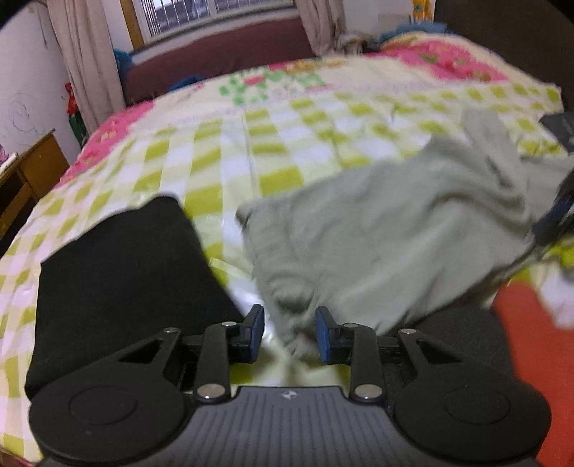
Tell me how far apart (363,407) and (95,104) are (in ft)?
8.502

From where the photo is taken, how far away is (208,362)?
7.4 centimetres

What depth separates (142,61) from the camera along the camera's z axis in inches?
64.75

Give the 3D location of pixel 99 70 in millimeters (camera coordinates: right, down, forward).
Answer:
(-1597, -1500, 1421)

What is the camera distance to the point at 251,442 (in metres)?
0.045

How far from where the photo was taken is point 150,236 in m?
0.240

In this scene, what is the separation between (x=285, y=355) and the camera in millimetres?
198

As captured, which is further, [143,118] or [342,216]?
[143,118]

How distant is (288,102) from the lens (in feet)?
1.961

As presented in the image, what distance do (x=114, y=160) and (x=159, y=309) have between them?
1.745 ft

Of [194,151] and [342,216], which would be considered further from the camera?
[194,151]

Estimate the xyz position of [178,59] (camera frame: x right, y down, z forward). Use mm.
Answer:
(-916, -1562, 1641)

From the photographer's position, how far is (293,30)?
163.0cm

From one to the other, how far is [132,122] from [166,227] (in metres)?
0.903

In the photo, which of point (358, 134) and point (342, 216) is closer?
point (342, 216)

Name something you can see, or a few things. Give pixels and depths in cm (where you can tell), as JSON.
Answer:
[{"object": "green-and-white checked cover", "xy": [230, 144], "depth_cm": 42.5}, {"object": "wooden desk", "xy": [25, 180]}, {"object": "folded black garment", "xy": [122, 280], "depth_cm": 19.4}]

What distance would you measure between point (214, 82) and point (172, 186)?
3.042 feet

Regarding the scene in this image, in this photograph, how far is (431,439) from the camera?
4.1cm
